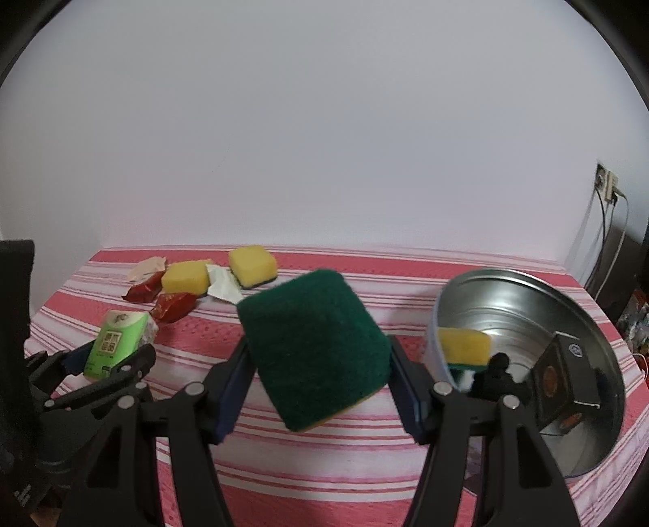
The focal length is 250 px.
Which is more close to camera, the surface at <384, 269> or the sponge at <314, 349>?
sponge at <314, 349>

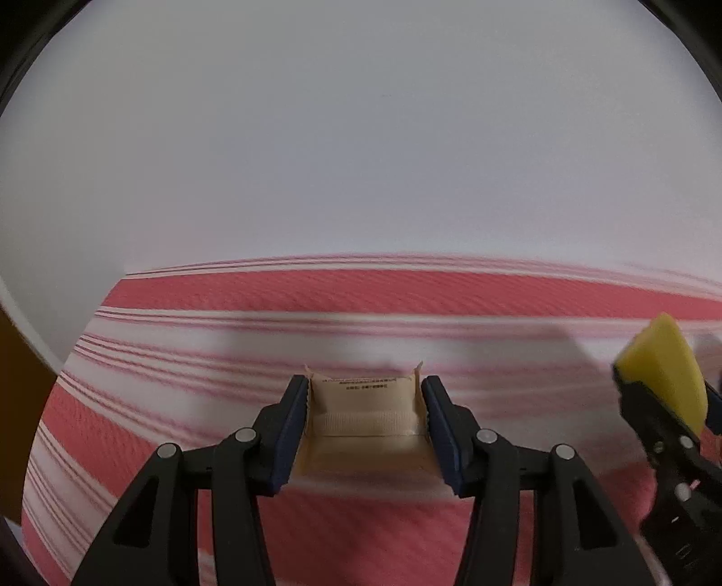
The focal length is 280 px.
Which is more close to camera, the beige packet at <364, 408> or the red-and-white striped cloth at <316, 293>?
beige packet

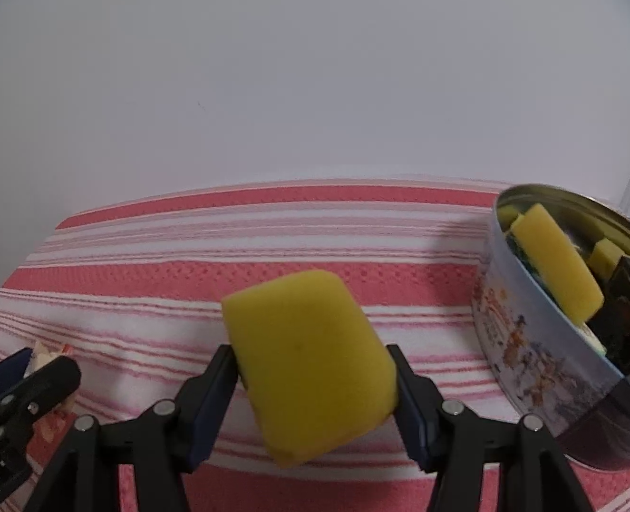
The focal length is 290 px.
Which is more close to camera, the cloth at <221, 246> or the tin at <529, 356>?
tin

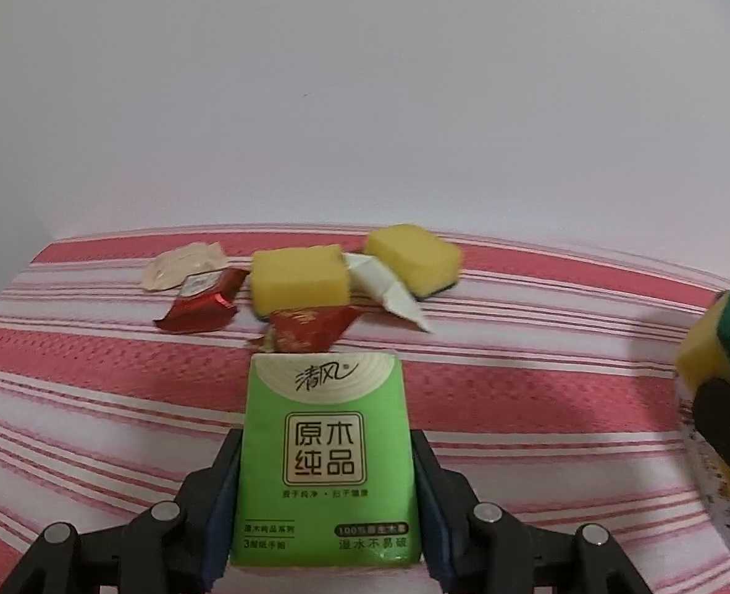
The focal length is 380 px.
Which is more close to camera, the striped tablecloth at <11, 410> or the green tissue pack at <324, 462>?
green tissue pack

